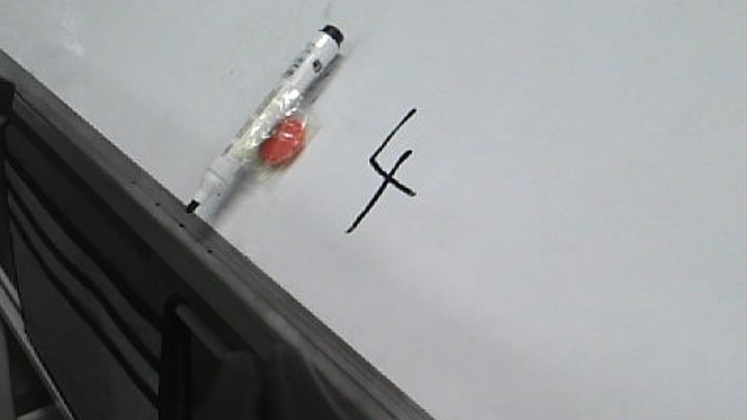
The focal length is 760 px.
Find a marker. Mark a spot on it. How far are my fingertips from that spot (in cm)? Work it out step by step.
Where the fingertips would meet: at (270, 408), depth ≈ 11.7 cm
Marker: at (285, 99), depth ≈ 41.7 cm
Forward = object depth − fingertip depth = 41.7 − 11.7 = 30.0 cm
Right of the fingertips ≈ 1.0 cm
Down from the fingertips ≈ -8.7 cm
Distance = √(forward² + right² + down²) = √(30.0² + 1.0² + (-8.7)²) = 31.3 cm
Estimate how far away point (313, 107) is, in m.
0.43
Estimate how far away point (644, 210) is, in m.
0.30
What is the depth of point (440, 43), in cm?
39.9
